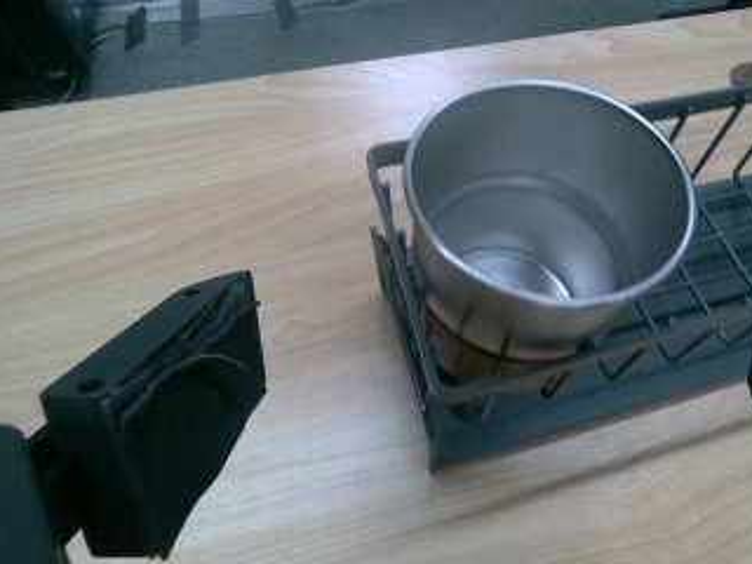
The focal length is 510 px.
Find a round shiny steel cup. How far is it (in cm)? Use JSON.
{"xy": [551, 193], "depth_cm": 18.5}
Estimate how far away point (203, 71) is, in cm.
125.2
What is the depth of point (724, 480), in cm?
22.5
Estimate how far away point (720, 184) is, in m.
0.262
